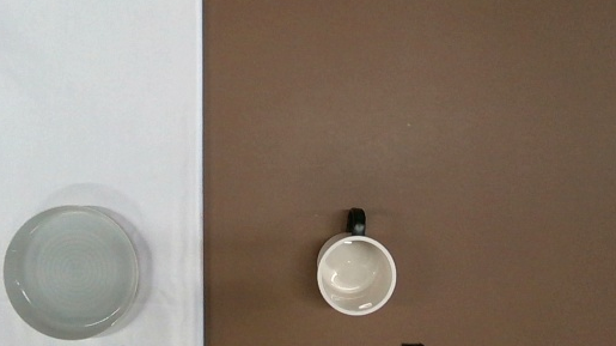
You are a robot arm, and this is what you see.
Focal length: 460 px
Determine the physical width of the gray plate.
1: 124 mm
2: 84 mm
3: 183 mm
3
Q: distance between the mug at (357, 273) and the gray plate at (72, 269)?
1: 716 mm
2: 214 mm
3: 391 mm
3
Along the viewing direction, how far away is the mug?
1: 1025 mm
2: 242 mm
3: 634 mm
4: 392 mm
3
